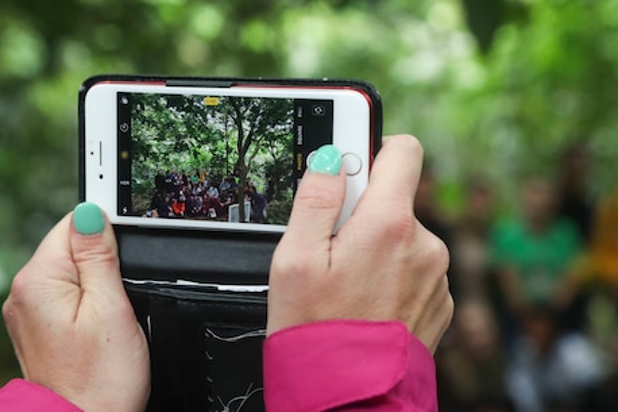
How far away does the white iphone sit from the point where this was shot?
Roughly 0.683 meters.
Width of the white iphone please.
Probably around 0.072 meters.
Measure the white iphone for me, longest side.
Looks like 0.143 meters.
